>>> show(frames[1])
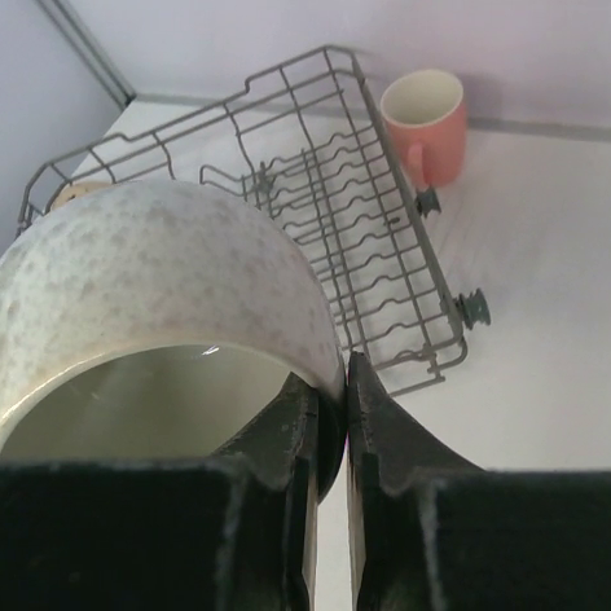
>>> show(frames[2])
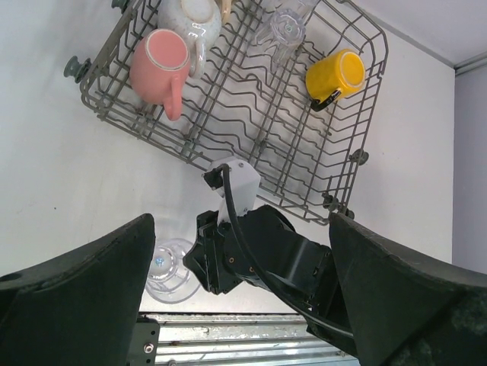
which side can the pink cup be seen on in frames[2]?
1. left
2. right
1
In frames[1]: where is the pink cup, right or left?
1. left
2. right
2
